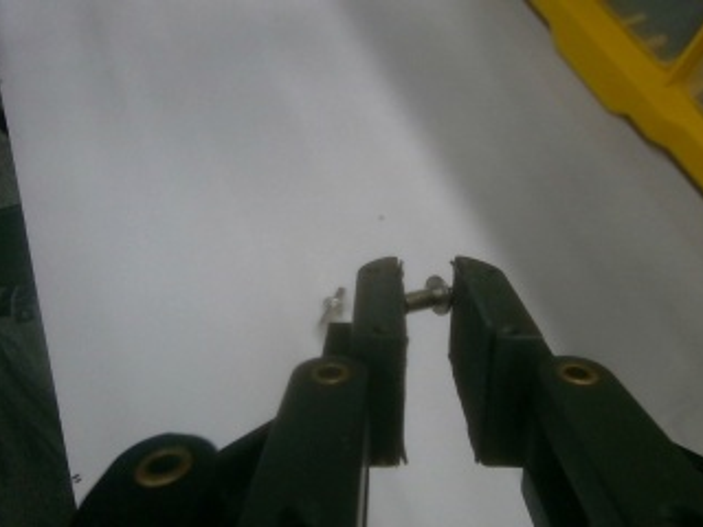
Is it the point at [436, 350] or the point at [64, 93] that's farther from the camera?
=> point at [64, 93]
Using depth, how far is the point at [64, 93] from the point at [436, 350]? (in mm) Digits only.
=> 216
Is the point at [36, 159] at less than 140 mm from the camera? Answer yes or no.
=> no
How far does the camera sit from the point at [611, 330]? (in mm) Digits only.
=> 182
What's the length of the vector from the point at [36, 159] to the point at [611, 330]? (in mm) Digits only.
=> 261
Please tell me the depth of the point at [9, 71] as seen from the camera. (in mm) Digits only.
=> 248
